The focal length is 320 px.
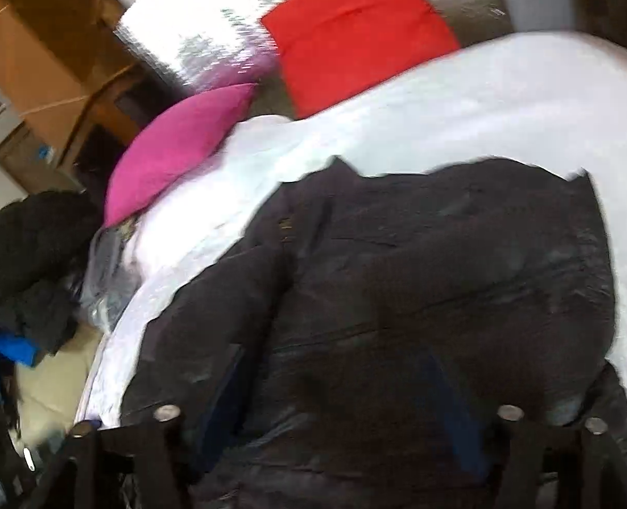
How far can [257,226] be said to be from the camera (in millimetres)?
396

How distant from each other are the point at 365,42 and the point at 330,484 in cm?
69.7

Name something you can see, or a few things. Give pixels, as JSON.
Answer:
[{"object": "bed", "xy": [587, 107]}]

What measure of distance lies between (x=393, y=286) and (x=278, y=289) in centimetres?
11.3

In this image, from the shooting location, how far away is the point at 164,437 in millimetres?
63

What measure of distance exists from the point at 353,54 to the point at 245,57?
0.393 m

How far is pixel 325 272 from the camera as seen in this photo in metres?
0.271

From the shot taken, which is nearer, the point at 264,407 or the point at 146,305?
the point at 264,407

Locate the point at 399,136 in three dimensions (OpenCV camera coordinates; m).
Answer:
(0.108, -0.152, 0.376)

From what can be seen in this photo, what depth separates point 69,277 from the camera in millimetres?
670

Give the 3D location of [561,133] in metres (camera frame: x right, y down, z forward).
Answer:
(0.238, -0.121, 0.223)

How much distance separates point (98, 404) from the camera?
456mm

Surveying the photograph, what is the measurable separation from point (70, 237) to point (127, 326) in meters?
0.340

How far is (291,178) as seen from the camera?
480mm

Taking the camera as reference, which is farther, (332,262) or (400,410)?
(332,262)

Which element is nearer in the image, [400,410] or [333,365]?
[400,410]

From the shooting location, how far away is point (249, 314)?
0.266 meters

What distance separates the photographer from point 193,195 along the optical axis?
587mm
